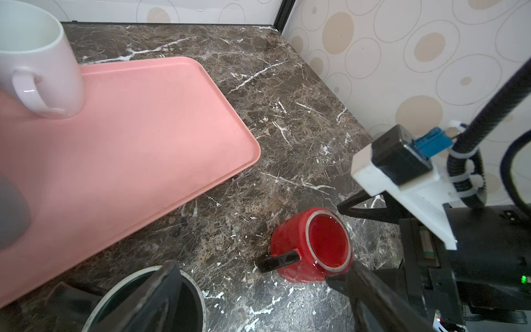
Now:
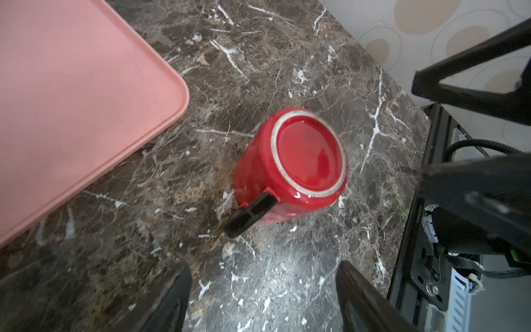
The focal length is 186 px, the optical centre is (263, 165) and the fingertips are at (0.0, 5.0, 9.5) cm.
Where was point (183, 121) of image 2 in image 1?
[253, 166]
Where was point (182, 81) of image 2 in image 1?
[257, 143]
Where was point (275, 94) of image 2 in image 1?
[308, 159]
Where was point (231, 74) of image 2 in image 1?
[282, 143]
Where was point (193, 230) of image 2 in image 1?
[253, 230]
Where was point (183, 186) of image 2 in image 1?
[250, 203]
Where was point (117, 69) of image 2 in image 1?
[225, 132]
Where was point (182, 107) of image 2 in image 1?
[256, 158]
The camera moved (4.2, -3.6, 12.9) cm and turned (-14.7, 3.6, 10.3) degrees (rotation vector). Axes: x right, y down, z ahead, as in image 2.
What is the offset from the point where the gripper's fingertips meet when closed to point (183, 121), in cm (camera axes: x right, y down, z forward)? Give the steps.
Match in image 1: (253, 166)
Lens distortion: small
Corrected for the turn = (253, 166) rotated by (14.7, -3.6, -10.3) degrees = (237, 120)
Parallax in x = 237 − 183 = 54 px
Pixels from centre = 237 − 263 = -26 px
Depth = (focal length × move right − pixels from centre × move ahead) ÷ parallax = (186 × 4.2 − (-26) × 12.9) ÷ 54 = (781.2 − (-335.4)) ÷ 54 = 1116.6 ÷ 54 = 20.7 cm
Right of the camera ≈ -8.9 cm
Down from the camera ≈ -4.6 cm
Offset = (right, down, depth) − fingertips = (-8.9, -4.6, 20.7) − (0.0, 5.0, 9.5) = (-8.9, -9.6, 11.2) cm
Between the fingers? no
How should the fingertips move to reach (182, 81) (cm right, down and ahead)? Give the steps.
Match in image 1: (257, 143)
Lens distortion: small
Corrected for the turn = (257, 143) rotated by (14.7, -3.6, -10.3) degrees = (236, 95)
Parallax in x = 236 − 182 = 54 px
Pixels from centre = 236 − 263 = -27 px
Depth = (focal length × move right − pixels from centre × move ahead) ÷ parallax = (186 × 4.2 − (-27) × 12.9) ÷ 54 = (781.2 − (-348.3)) ÷ 54 = 1129.5 ÷ 54 = 20.9 cm
Right of the camera ≈ -9.0 cm
Down from the camera ≈ -8.9 cm
Offset = (right, down, depth) − fingertips = (-9.0, -8.9, 20.9) − (0.0, 5.0, 9.5) = (-9.0, -13.9, 11.4) cm
Between the fingers? no
